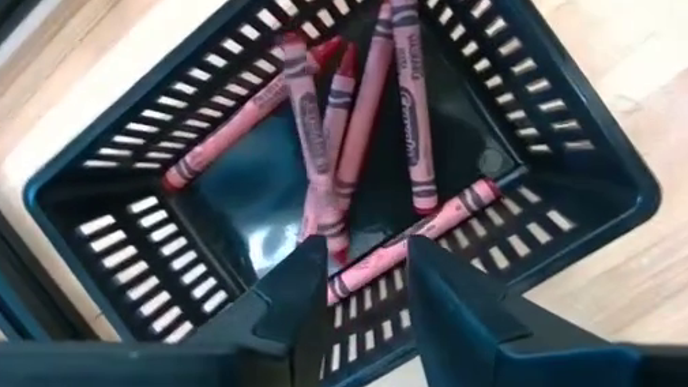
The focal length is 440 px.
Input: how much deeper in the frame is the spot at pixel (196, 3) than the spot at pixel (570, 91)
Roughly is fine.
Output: It's 6 centimetres deeper.
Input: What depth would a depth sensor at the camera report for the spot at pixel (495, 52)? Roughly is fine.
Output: It's roughly 13 centimetres from the lens.
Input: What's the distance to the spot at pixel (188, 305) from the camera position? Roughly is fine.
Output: I'd say 17 centimetres.
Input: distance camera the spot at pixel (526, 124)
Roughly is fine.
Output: 15 centimetres from the camera.
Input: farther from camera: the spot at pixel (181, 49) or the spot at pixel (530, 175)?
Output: That's the spot at pixel (530, 175).
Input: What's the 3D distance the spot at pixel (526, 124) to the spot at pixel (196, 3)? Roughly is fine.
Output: They're about 13 centimetres apart.
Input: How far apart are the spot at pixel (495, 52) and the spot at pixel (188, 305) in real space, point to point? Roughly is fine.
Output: Just about 14 centimetres.
